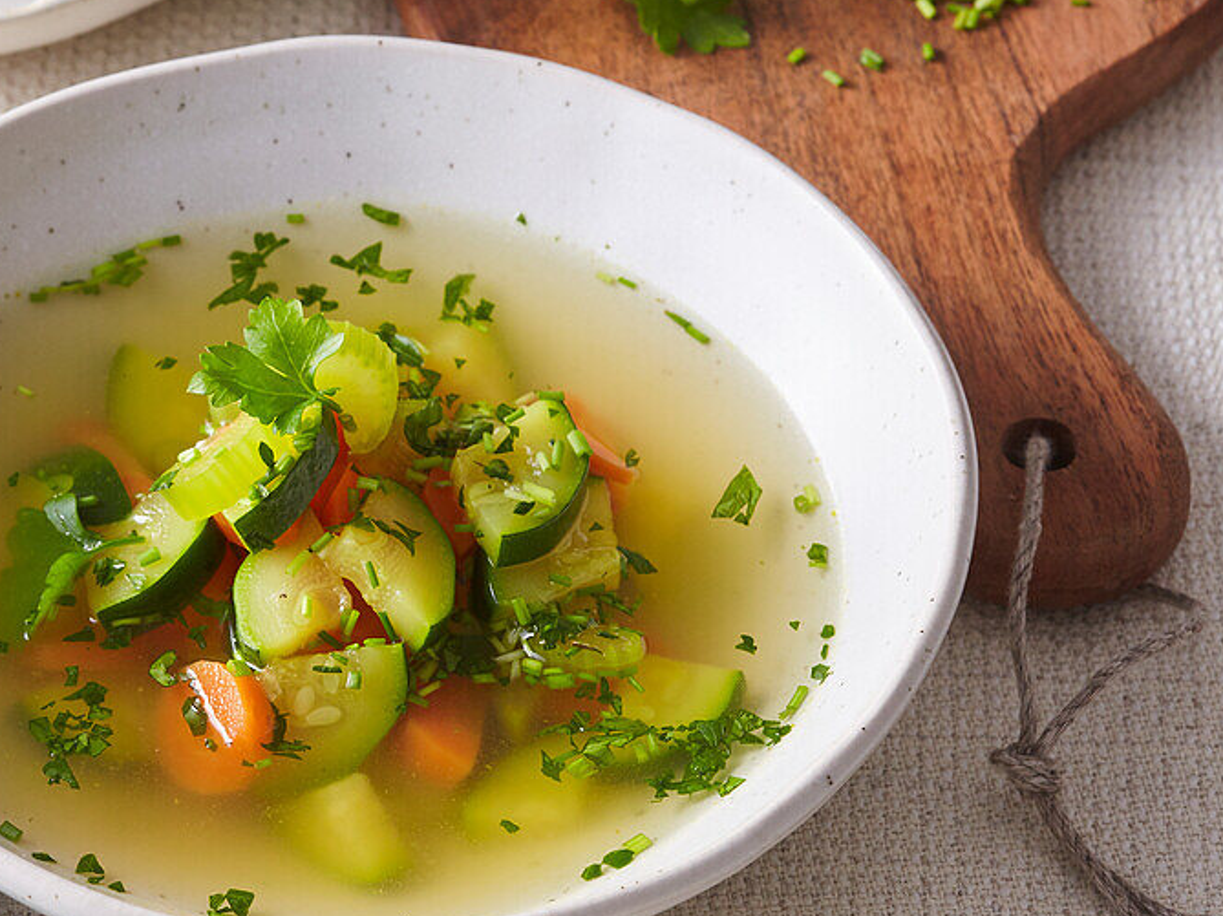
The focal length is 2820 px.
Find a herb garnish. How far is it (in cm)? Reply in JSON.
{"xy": [269, 364], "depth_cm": 46.8}
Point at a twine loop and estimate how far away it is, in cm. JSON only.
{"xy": [1046, 739], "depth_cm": 49.3}
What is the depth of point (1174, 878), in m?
0.489
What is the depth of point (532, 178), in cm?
54.6
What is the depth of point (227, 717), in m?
0.472
